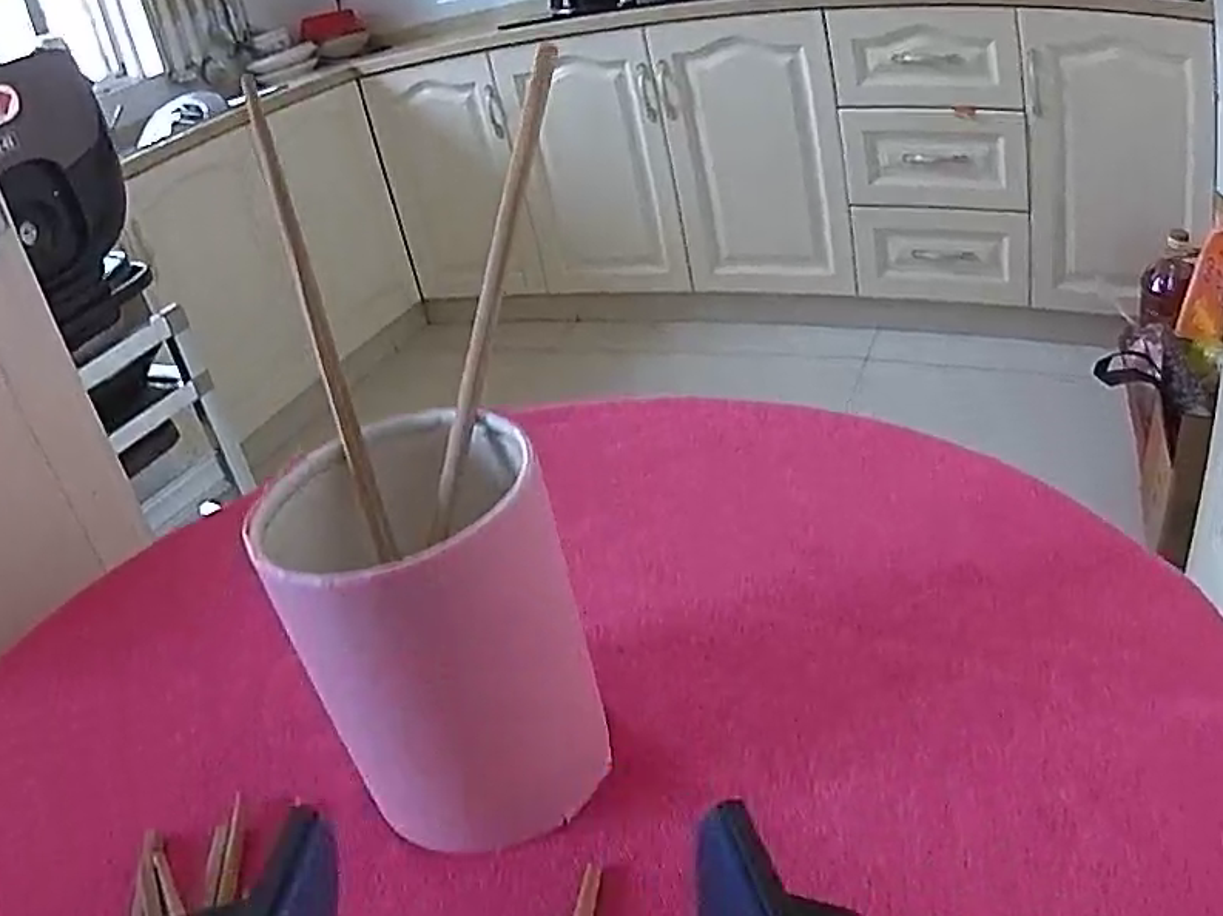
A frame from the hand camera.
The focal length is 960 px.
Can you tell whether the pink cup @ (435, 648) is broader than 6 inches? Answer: no
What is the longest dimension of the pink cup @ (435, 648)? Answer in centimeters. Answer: About 13.1 centimeters, I think.
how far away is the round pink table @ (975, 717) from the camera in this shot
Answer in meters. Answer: The round pink table @ (975, 717) sits about 0.274 meters away.
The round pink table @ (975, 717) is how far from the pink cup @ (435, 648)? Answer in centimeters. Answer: Roughly 17.1 centimeters.
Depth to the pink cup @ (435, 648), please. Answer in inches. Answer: Its depth is about 9.3 inches.
